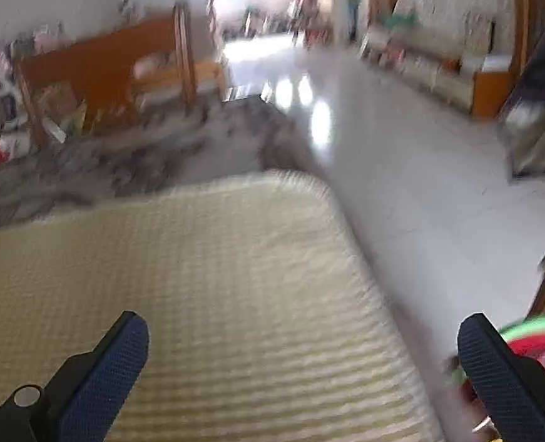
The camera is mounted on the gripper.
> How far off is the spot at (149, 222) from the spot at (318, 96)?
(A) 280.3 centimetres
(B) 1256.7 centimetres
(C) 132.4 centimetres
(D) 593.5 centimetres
A
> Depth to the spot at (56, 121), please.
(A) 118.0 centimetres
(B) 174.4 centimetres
A
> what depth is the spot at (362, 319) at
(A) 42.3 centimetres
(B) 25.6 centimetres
B
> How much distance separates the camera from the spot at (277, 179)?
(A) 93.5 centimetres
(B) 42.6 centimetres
B
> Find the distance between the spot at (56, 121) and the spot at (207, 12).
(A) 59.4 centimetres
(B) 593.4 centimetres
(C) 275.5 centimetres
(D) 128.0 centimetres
C
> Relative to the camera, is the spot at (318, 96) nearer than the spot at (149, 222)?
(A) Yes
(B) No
B
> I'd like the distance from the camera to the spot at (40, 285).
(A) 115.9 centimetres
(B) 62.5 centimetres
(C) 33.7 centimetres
C
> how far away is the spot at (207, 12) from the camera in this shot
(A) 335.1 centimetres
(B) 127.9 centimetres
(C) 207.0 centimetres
A
